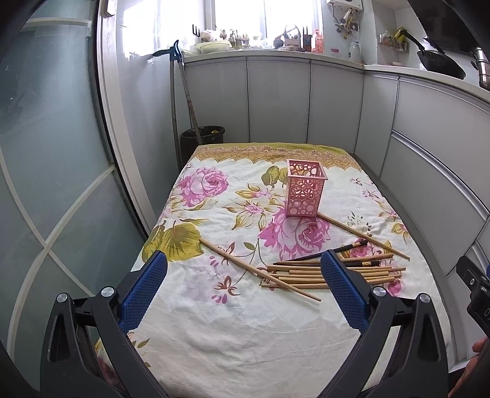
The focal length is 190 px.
I'd like the real length of the pink perforated holder, please. Measure in centimeters.

12.1 cm

what depth is the floral cloth at pixel (218, 335) at
Measure in centimeters.

20.3 cm

Please tell me whether the pink perforated holder or the dark bin is farther from the camera.

the dark bin

